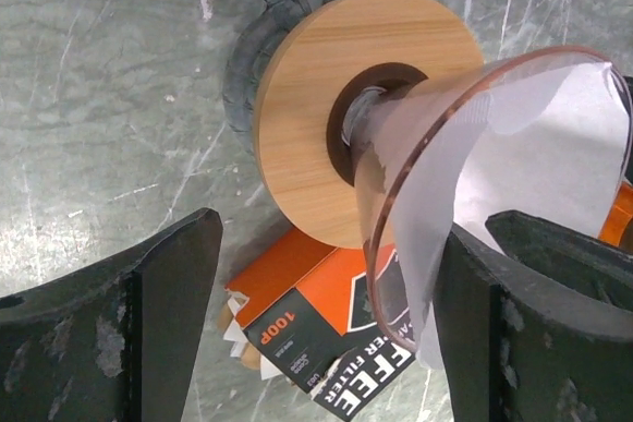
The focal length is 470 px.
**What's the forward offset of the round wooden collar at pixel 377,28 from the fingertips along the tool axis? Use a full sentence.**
To be level with the round wooden collar at pixel 377,28, the gripper must still advance 8.8 cm.

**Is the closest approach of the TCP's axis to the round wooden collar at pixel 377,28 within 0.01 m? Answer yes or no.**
No.

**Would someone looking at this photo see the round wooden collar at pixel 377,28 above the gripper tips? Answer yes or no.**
Yes.

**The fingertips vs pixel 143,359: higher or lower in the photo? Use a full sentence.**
The fingertips are higher in the photo.

